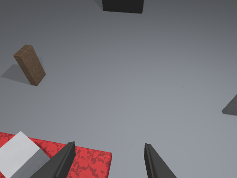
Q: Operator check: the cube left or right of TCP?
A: Left.
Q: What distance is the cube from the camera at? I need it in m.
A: 0.231 meters.
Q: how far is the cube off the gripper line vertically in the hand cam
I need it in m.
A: 0.078 meters down.
